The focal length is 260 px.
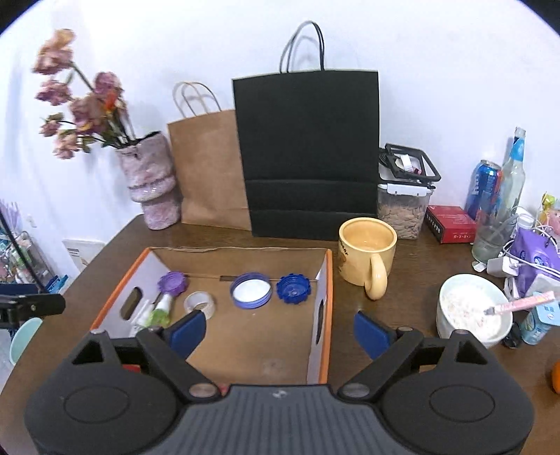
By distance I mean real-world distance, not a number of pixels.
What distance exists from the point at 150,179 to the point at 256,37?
394 mm

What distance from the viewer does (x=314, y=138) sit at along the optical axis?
406 millimetres

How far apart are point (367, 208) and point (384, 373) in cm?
43.2

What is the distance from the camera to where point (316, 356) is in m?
0.275

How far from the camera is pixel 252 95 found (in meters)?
0.387

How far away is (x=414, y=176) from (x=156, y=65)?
2.048ft

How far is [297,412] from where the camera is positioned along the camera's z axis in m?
0.049

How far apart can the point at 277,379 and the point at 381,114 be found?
0.502 meters

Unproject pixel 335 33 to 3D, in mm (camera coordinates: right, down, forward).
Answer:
(103, -417, 356)

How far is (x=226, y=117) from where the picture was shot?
46.4cm

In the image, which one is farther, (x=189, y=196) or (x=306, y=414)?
(x=189, y=196)

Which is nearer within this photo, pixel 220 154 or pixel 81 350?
pixel 81 350

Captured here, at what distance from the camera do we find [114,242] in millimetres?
615

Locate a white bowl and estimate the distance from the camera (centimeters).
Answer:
(473, 308), 28.1 centimeters

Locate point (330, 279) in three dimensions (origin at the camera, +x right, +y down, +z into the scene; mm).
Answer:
(64, 35, 334)

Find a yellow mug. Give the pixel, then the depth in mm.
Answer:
(368, 252), 362 mm

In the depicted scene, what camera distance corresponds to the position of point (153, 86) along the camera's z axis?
490mm

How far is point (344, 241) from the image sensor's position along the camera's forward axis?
0.386m

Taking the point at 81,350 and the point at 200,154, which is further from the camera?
the point at 200,154
